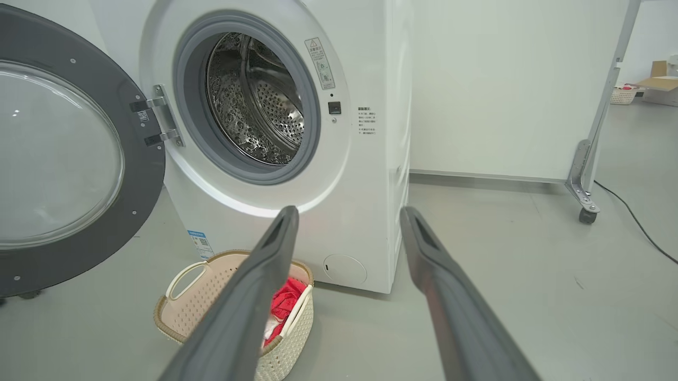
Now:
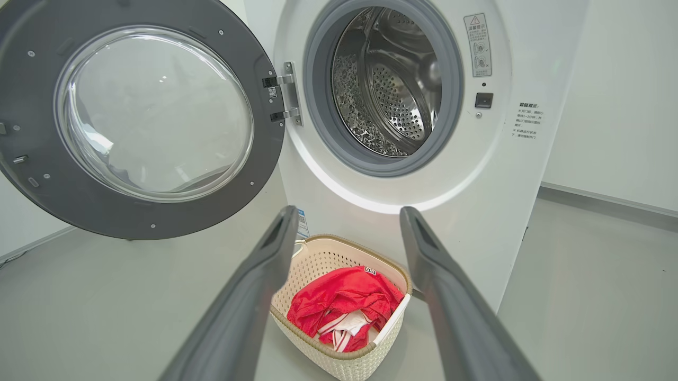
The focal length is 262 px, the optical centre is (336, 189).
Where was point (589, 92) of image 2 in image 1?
[436, 92]
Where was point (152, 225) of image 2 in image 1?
[17, 276]
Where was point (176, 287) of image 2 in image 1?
[65, 346]
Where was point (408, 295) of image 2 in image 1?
[309, 286]
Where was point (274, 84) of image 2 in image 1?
[144, 108]
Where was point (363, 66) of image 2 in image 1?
[246, 84]
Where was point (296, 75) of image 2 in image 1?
[168, 97]
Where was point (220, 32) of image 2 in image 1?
[72, 60]
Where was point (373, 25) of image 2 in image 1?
[248, 45]
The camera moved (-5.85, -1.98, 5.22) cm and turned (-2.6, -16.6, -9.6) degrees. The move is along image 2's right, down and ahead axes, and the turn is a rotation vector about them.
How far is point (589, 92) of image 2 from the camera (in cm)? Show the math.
Match in image 1: (436, 92)
Lens distortion: too large to triangulate
Estimated depth: about 67.8 cm
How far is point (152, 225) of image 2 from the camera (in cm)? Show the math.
Match in image 1: (17, 276)
Lens distortion: too large to triangulate
Estimated depth: about 45.7 cm
